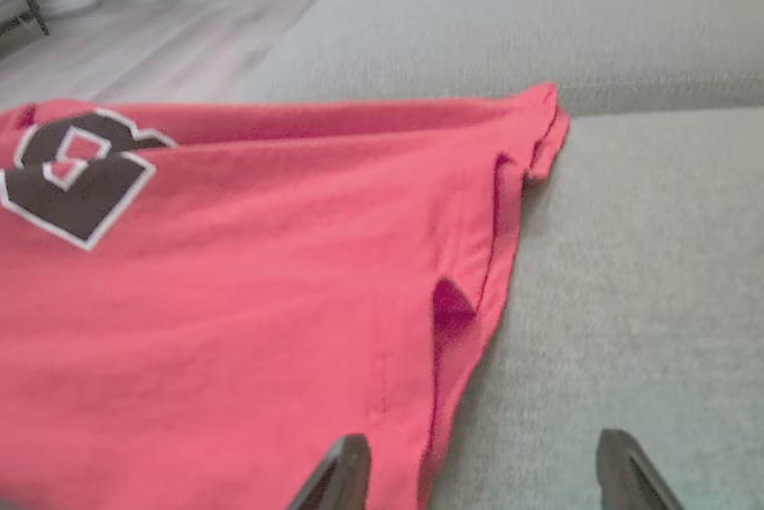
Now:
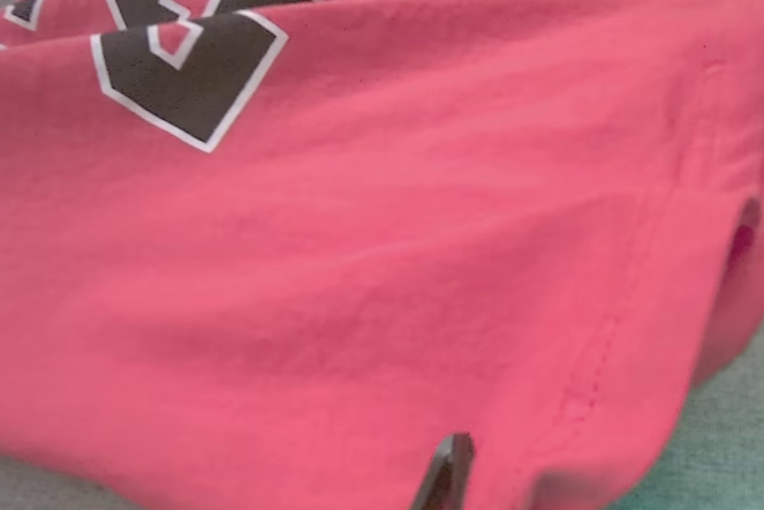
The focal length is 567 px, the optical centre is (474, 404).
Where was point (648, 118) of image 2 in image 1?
[410, 229]
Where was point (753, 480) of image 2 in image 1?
[448, 456]
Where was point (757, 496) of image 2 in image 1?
[449, 465]
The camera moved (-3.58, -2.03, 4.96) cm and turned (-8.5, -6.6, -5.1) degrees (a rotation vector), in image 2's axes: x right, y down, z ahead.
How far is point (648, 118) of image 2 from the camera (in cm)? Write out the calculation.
Match in image 1: (410, 229)
Lens distortion: small
With the camera's turn undone = (410, 229) rotated by (8.5, 6.6, 5.1) degrees = (494, 130)
Disparity in x = 494 - 648 = -154 px
Pixels from centre = 494 - 474 = 20 px
Depth = (focal length * move right - pixels from centre * move ahead) / disparity = (567 * (-3.58) - 20 * 4.96) / (-154) = (-2029.86 - 99.2) / (-154) = -2129.06 / (-154) = 13.8 cm
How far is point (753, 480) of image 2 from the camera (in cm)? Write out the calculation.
Match in image 1: (448, 456)
Lens distortion: small
With the camera's turn undone = (448, 456) rotated by (8.5, 6.6, 5.1) degrees = (513, 372)
Disparity in x = 513 - 753 = -240 px
Pixels from centre = 513 - 474 = 39 px
Depth = (focal length * move right - pixels from centre * move ahead) / disparity = (567 * (-3.58) - 39 * 4.96) / (-240) = (-2029.86 - 193.44) / (-240) = -2223.3 / (-240) = 9.3 cm
